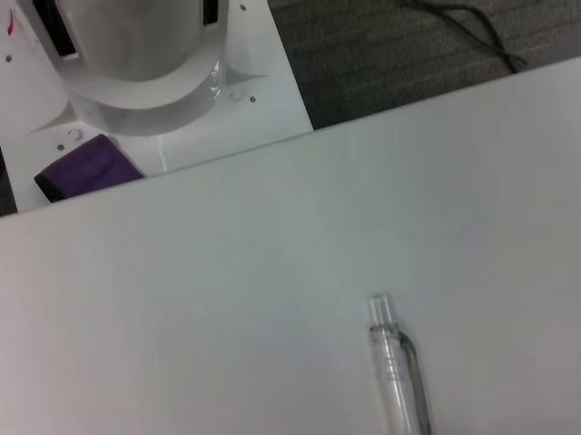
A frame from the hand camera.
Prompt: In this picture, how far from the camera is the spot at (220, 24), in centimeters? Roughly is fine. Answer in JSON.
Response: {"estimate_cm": 61}

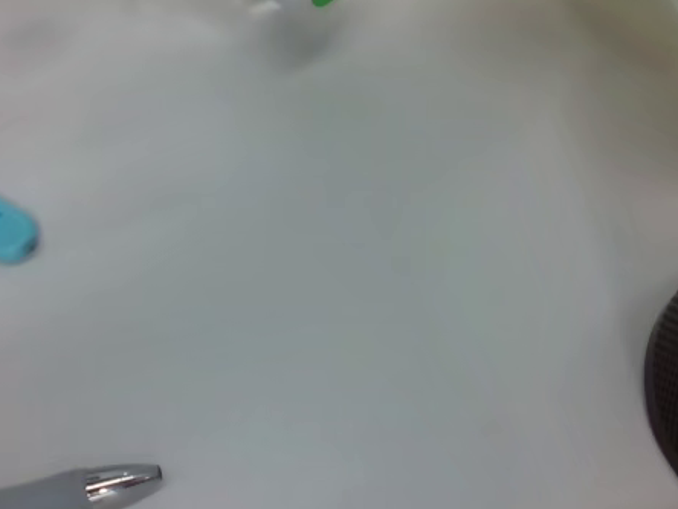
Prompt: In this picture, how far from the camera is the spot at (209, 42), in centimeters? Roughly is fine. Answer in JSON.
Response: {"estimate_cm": 27}

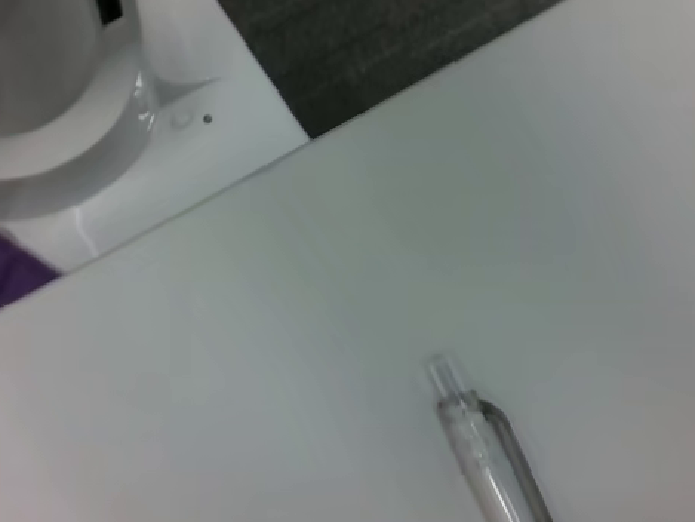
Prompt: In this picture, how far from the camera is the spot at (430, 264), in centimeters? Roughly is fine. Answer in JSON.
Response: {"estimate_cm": 24}

